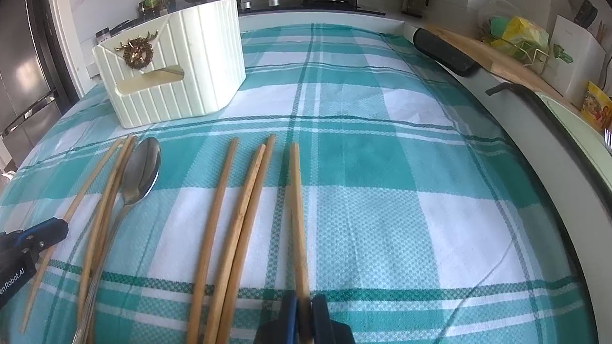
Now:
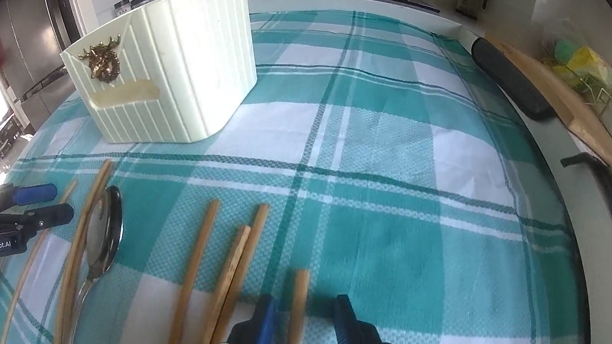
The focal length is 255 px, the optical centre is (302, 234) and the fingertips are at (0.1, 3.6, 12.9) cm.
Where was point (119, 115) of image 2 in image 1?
[143, 98]
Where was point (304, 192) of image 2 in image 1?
[298, 127]
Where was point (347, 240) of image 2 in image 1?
[334, 147]
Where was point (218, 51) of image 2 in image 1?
[223, 49]
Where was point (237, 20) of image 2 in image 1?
[233, 28]
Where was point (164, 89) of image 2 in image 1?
[189, 72]
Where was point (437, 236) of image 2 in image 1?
[397, 142]
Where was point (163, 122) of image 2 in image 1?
[183, 100]
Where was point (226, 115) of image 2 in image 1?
[228, 97]
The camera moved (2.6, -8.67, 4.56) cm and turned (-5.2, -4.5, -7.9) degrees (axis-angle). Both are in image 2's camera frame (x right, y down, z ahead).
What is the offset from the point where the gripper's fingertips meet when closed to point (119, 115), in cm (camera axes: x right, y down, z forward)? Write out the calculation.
Same point in image 1: (143, 98)
Lens distortion: too large to triangulate
Depth ≈ 16.4 cm
Right of the camera ≈ -16.3 cm
Down from the camera ≈ -10.6 cm
From the fingertips = (right, down, depth) - fingertips = (-16.3, -10.6, 16.4) - (0.1, 3.6, 12.9) = (-16.4, -14.2, 3.5) cm
Would closing now pinch that exact spot? no
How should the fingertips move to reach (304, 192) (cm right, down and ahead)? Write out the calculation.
Same point in image 1: (298, 127)
Lens distortion: too large to triangulate
Depth ≈ 15.9 cm
Right of the camera = (x - centre x) × depth / focal length = (304 - 302) × 15.9 / 255 = 0.1 cm
Down from the camera = (y - centre y) × depth / focal length = (192 - 234) × 15.9 / 255 = -2.6 cm
From the fingertips = (right, down, depth) - fingertips = (0.1, -2.6, 15.9) - (0.1, 3.6, 12.9) = (0.0, -6.2, 3.0) cm
Would closing now pinch that exact spot? no
